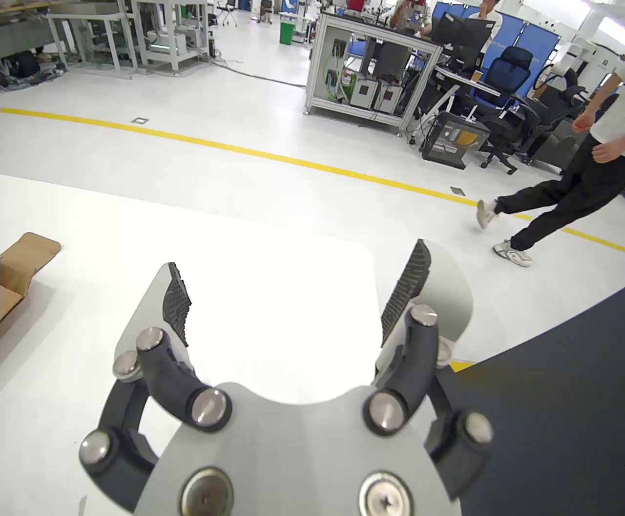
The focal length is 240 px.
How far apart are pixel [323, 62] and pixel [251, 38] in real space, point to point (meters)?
5.01 m
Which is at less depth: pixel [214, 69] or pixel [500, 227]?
pixel [500, 227]
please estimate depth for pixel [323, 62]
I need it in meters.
2.32 m
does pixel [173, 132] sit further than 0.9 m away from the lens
yes
